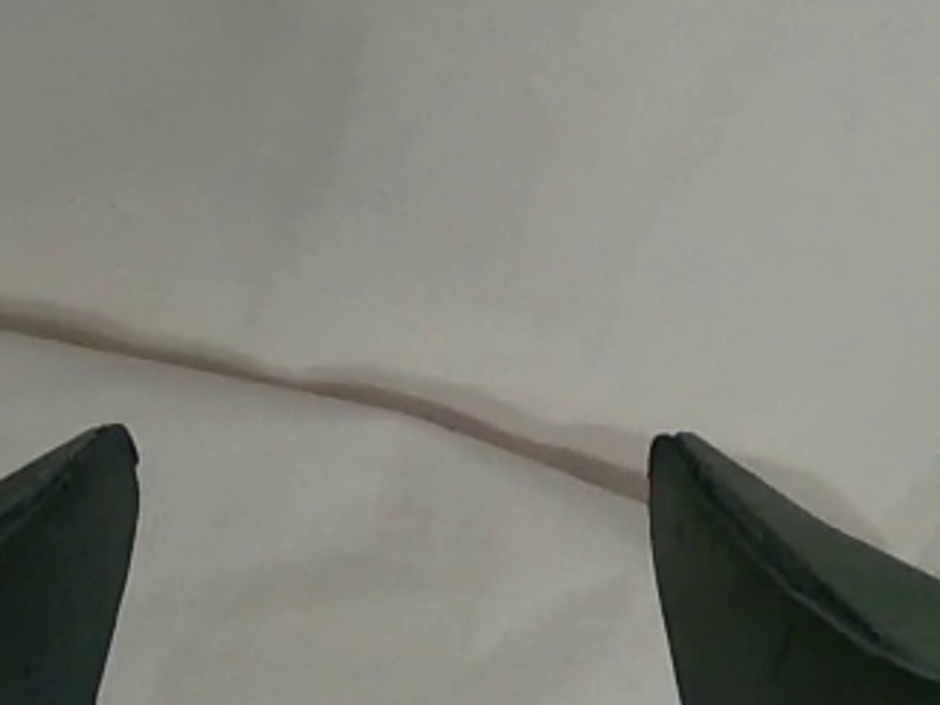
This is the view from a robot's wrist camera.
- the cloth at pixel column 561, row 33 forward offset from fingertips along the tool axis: 13.5 cm
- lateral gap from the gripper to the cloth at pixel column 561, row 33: Right 3.2 cm
